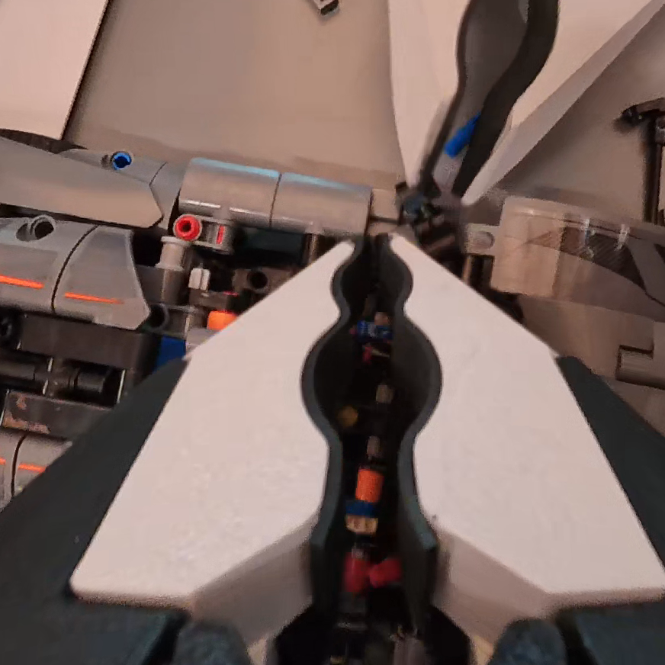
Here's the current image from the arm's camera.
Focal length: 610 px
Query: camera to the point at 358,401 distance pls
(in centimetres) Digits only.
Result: 15.6
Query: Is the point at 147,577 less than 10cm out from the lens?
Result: Yes.
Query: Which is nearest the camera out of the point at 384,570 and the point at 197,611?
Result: point at 197,611
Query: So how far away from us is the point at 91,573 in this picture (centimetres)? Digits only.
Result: 6.8
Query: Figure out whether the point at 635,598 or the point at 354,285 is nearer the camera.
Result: point at 635,598
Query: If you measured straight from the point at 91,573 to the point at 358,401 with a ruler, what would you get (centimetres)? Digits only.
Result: 9.4
